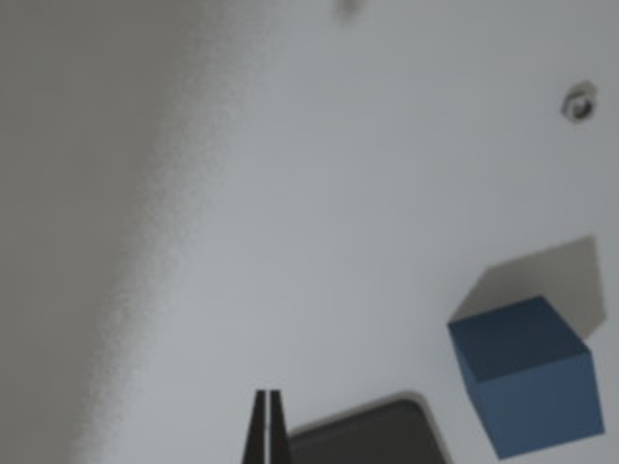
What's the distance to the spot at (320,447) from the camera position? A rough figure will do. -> approx. 10 inches
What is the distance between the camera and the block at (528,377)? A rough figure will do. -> approx. 8 inches
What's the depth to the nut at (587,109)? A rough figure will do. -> approx. 8 inches
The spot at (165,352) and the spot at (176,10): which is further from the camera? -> the spot at (165,352)
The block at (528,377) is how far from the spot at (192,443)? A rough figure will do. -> approx. 6 inches
